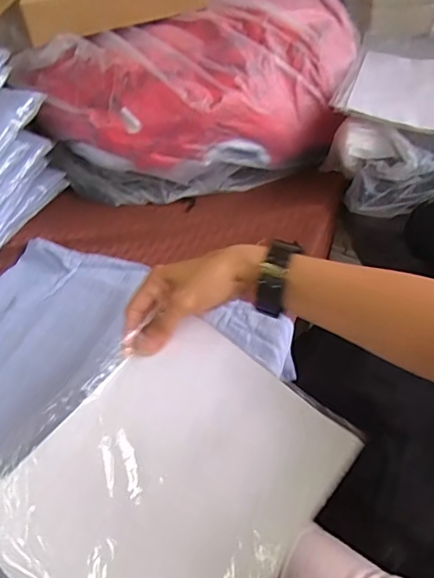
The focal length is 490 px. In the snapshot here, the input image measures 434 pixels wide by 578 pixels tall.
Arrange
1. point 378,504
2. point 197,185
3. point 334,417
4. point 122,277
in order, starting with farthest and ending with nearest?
point 197,185, point 122,277, point 378,504, point 334,417

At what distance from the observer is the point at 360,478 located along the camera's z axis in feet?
1.794

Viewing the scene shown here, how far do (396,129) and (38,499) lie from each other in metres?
0.625

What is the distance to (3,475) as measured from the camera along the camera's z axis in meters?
0.402

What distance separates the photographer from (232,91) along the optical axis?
0.663 metres

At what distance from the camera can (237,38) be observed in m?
0.692

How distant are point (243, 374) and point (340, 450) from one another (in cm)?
10.4

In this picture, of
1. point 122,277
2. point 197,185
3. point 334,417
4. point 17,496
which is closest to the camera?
point 17,496

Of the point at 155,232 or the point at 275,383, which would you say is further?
the point at 155,232

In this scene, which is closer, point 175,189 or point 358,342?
point 358,342

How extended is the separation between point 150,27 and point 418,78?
1.453 ft

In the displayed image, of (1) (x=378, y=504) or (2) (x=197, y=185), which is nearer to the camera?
(1) (x=378, y=504)

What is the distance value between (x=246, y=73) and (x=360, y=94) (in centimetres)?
18.7

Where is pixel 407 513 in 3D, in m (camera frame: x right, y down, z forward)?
(0.199, 0.234, 0.535)

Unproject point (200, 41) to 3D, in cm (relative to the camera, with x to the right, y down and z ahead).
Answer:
(-2.4, -35.7, 69.1)

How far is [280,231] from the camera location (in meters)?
0.733

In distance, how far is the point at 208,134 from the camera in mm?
669

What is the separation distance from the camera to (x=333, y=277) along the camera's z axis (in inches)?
17.16

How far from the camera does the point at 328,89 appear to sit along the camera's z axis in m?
0.745

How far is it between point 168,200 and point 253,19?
11.61 inches

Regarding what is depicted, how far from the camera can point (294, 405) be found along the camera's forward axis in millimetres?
449

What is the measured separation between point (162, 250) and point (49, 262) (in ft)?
0.525

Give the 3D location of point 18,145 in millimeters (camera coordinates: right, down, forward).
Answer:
(-270, -195, 656)
